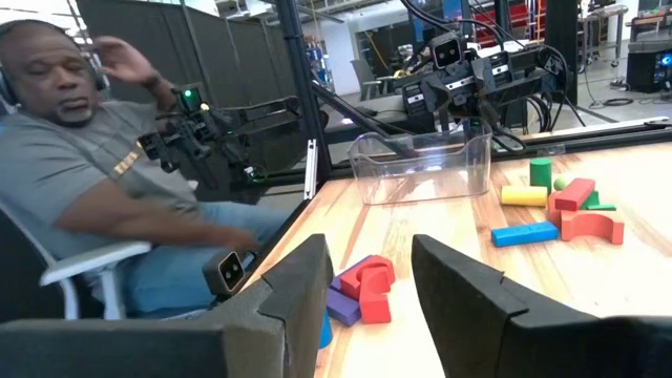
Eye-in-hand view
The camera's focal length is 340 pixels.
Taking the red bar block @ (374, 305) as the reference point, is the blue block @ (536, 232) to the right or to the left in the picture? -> right
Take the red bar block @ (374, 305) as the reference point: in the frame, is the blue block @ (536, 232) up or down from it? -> up
